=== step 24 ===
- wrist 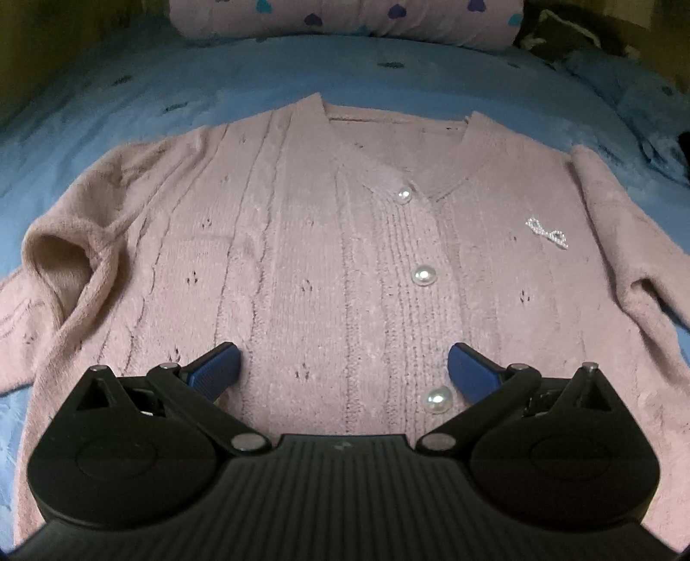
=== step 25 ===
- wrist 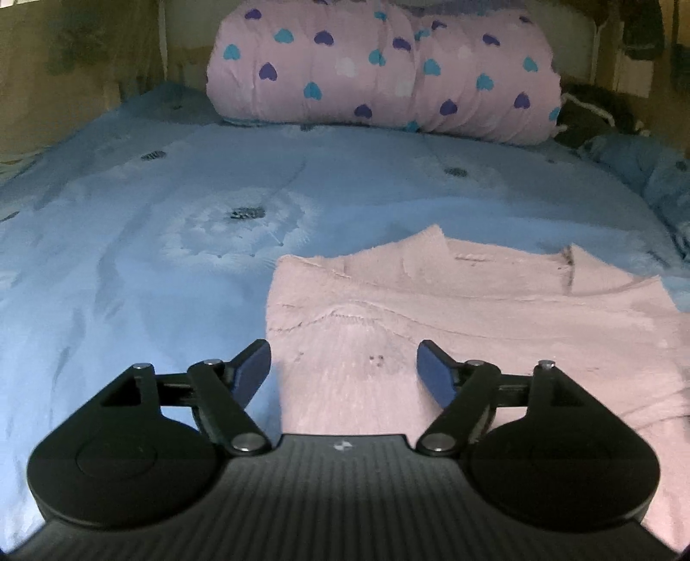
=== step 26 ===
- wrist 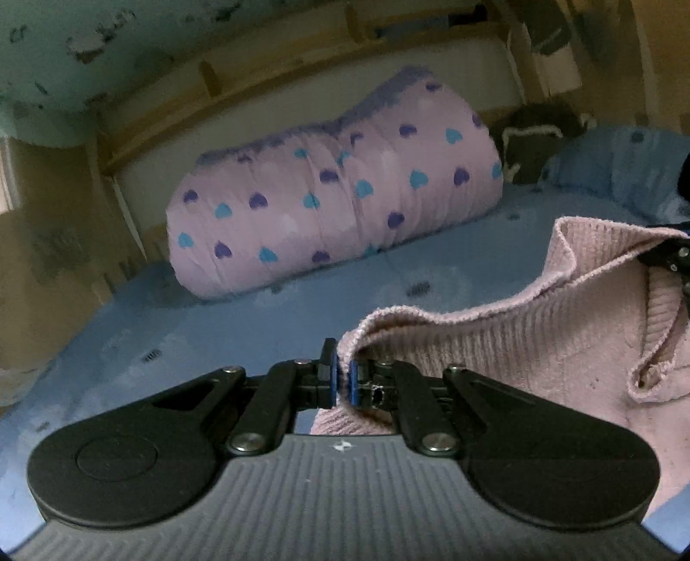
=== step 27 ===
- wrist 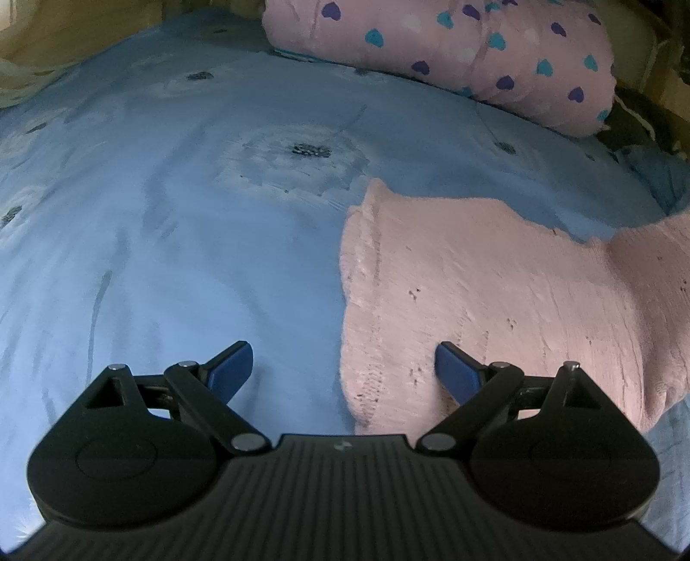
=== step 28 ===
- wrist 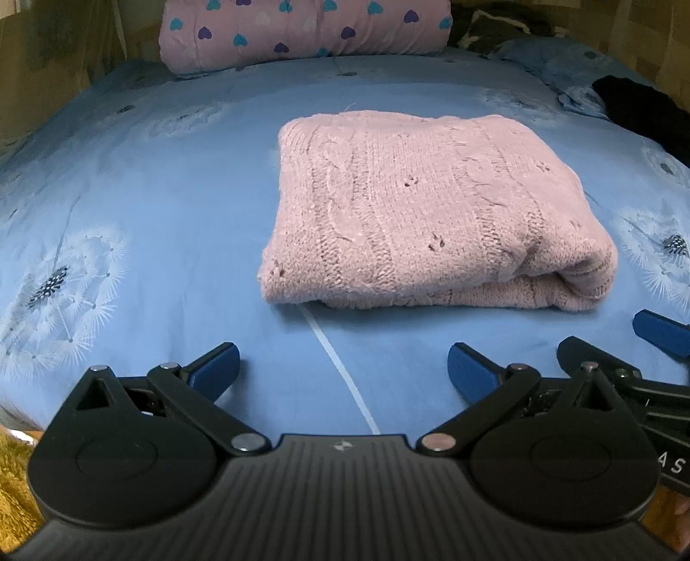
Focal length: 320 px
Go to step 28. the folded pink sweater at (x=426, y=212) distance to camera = 155 mm
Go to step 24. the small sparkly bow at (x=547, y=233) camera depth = 206 mm
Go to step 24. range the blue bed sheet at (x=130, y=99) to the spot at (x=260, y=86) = 258 mm
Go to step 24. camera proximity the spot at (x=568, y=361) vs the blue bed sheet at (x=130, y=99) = The spot at (x=568, y=361)
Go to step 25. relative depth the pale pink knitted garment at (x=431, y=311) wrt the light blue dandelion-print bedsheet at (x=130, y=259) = -81 mm
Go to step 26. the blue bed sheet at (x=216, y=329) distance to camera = 674 mm
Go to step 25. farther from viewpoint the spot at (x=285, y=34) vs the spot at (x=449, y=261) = The spot at (x=285, y=34)
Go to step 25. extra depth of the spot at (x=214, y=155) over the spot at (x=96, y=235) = 227 mm
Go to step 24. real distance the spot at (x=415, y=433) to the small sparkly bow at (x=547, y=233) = 175 mm
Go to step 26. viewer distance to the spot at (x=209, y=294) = 799 mm
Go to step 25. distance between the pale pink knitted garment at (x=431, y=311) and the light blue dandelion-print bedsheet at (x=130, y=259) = 296 mm
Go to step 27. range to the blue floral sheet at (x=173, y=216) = 254 mm
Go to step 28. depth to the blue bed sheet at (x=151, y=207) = 277 mm
